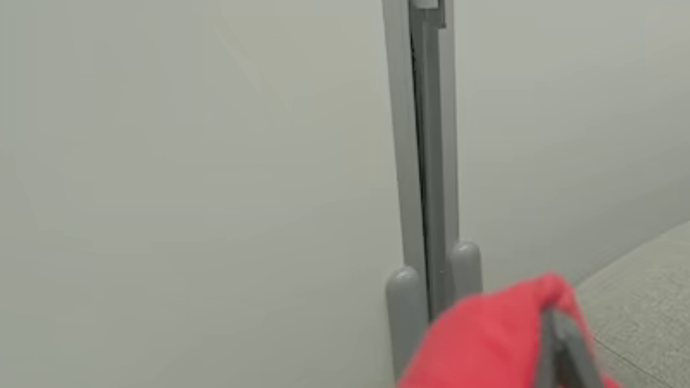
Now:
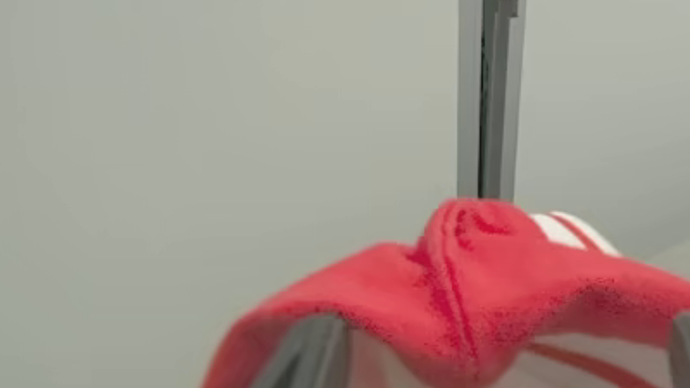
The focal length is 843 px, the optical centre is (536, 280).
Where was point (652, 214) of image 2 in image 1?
[600, 207]
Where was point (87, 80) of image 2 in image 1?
out of view
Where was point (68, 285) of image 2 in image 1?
out of view
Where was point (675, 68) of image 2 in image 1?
[610, 60]
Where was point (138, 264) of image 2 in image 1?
[72, 325]
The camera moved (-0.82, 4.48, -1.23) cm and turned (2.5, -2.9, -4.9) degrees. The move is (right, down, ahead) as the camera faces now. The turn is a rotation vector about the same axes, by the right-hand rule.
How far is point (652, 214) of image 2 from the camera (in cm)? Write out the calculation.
Match in image 1: (600, 207)
Lens distortion: small
Without the rotation = (600, 207) rotated by (-2.5, 2.9, 4.9) degrees = (647, 251)
Parallax in y = 251 − 214 = 37 px
Pixels from centre = 251 − 280 = -29 px
Depth = (focal length × move down − pixels from centre × move ahead) ÷ parallax = (843 × 4.48 − (-29) × (-1.23)) ÷ 37 = (3776.64 − 35.67) ÷ 37 = 3740.97 ÷ 37 = 101.1 cm
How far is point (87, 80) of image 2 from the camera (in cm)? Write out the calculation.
Match in image 1: out of view, so can't triangulate
Depth ≈ 57.6 cm
